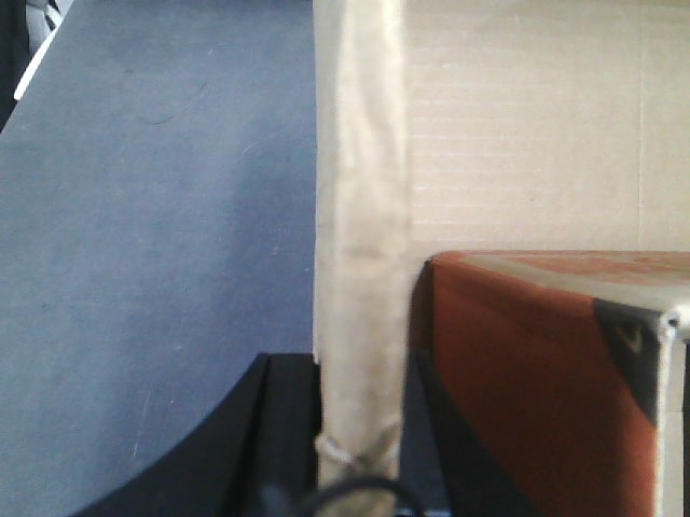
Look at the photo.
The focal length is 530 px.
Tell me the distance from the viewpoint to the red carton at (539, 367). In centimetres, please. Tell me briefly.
The z-distance from the camera to the red carton at (539, 367) is 13.7 cm.
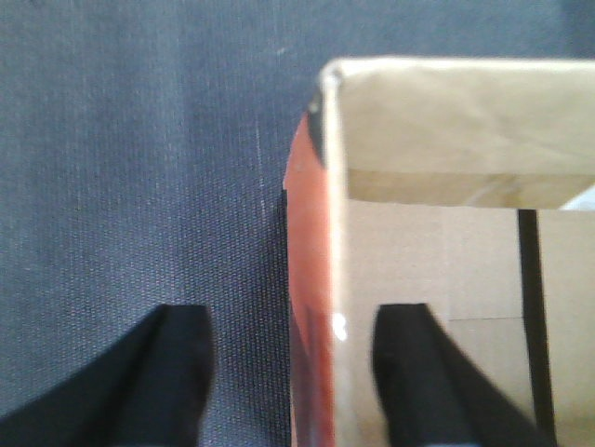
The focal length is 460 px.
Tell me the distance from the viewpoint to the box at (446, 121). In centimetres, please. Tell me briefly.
The z-distance from the camera to the box at (446, 121) is 13.1 cm.
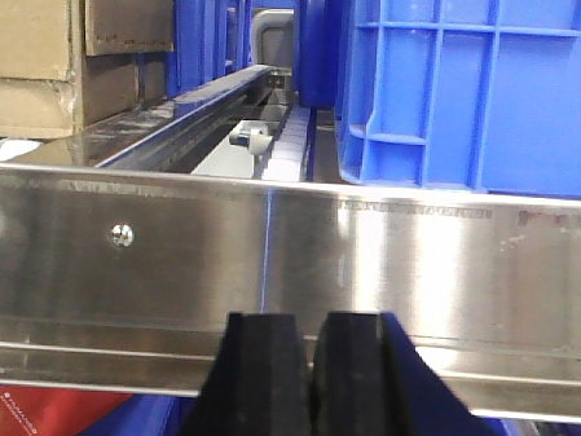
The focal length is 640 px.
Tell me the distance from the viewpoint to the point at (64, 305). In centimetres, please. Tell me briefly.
The z-distance from the camera to the point at (64, 305) is 26.5 cm.
